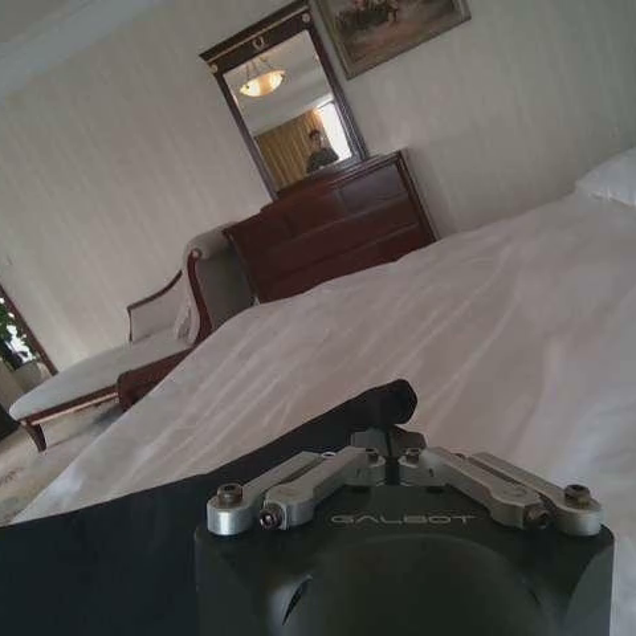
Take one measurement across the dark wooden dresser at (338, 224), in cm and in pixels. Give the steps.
Actual size ≈ 113.4 cm
Opposite edges: (242, 263), (416, 194)
Size in the image = √((416 − 242)² + (263 − 194)²) = 187 px
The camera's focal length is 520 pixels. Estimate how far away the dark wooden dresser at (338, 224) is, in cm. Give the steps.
Distance = focal length × actual size ÷ size in the image = 520 × 113.4 ÷ 187 = 315.3 cm
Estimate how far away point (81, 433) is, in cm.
357.1
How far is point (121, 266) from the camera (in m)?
3.858
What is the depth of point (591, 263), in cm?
79.9
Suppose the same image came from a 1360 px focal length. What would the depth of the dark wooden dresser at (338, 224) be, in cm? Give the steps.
Distance = focal length × actual size ÷ size in the image = 1360 × 113.4 ÷ 187 = 824.7 cm
